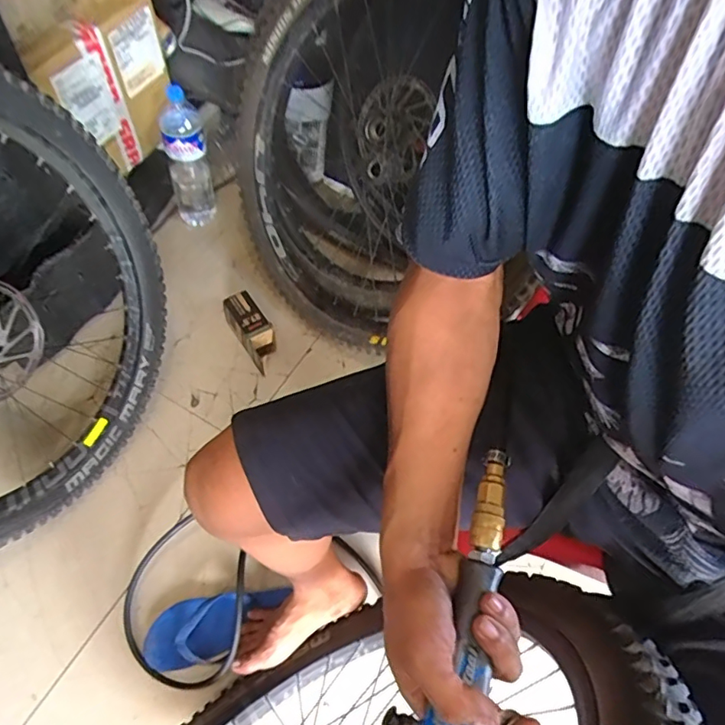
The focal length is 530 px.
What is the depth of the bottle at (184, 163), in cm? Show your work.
Edges: (170, 83), (203, 225)
True size ≈ 32.0 cm
Apparent size = √((203 − 170)² + (225 − 83)²) = 146 px
Distance from the camera = focal length × true size ÷ apparent size = 530 × 32.0 ÷ 146 = 116.2 cm
